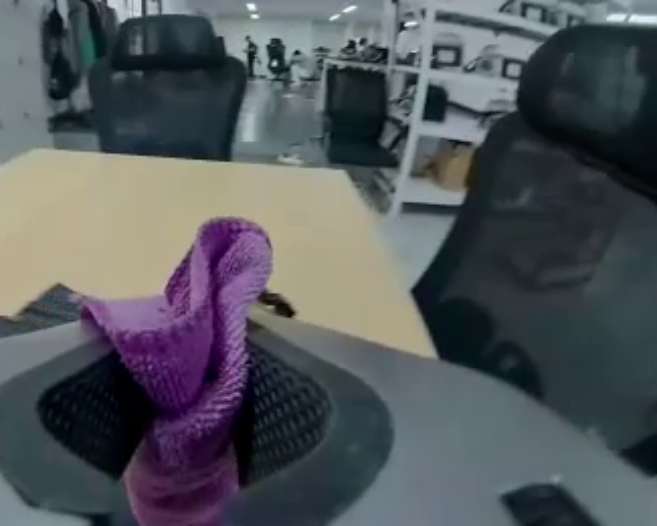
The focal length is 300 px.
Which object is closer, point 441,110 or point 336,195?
point 336,195

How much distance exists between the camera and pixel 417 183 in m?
2.54

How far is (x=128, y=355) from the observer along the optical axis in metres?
0.07

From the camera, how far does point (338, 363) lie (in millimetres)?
85

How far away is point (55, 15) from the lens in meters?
1.39

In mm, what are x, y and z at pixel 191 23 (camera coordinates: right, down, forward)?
(-344, -680, 634)

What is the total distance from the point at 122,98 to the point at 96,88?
0.313ft

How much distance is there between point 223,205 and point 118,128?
20.27 inches

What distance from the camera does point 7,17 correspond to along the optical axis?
815 mm

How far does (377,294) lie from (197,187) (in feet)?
1.48

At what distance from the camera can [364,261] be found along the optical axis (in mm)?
535

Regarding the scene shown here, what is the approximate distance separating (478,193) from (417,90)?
1666mm

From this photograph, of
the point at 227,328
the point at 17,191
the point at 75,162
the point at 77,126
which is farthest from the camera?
the point at 77,126

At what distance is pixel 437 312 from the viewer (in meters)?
0.59

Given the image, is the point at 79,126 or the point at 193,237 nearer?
the point at 193,237

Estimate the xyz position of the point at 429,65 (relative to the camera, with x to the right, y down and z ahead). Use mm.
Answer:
(736, -1168, 1791)

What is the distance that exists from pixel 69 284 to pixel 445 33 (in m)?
2.52

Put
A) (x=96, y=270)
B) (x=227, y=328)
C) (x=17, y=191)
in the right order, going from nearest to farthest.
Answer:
(x=227, y=328) < (x=96, y=270) < (x=17, y=191)

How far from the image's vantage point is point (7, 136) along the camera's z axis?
1.23 metres

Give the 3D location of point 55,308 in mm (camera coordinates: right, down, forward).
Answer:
(-308, 79, 277)

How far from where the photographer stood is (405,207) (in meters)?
2.55

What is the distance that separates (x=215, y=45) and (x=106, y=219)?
612 millimetres

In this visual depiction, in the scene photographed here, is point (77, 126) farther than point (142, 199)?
Yes
